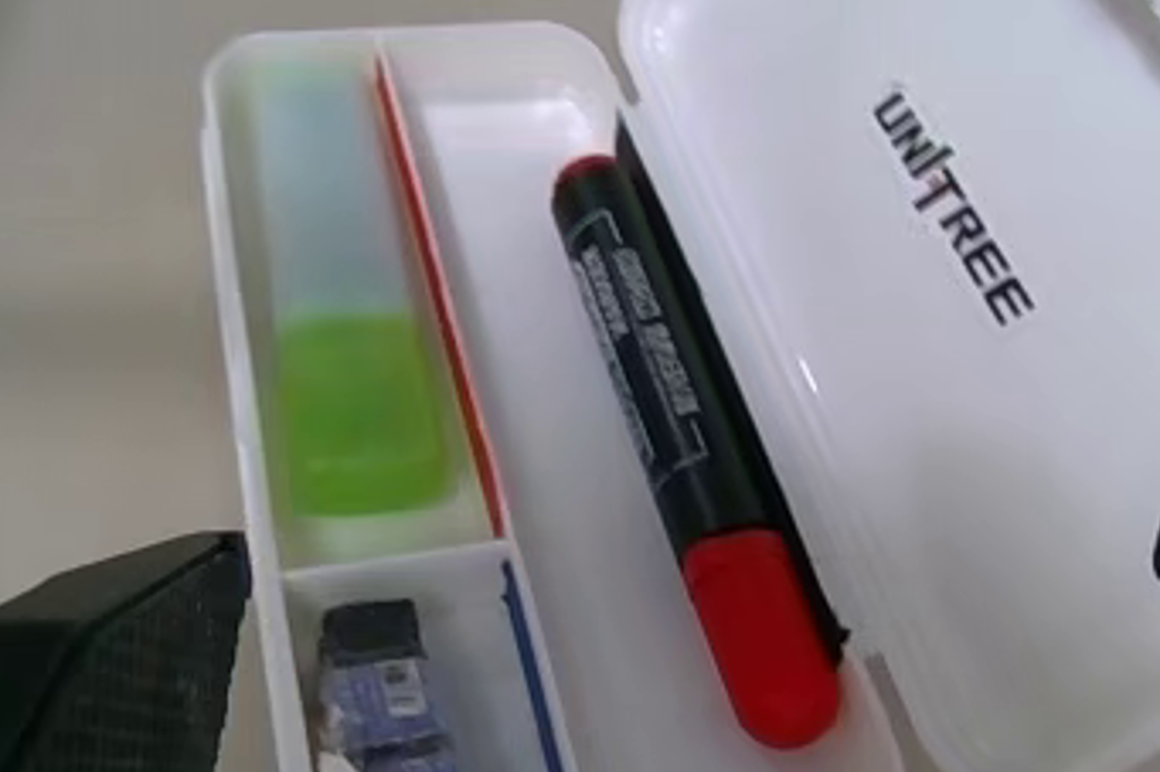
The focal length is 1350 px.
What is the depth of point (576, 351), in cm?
26.1
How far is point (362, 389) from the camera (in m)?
0.234
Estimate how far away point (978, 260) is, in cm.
20.3
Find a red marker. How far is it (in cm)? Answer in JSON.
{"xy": [688, 454], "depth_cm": 22.5}
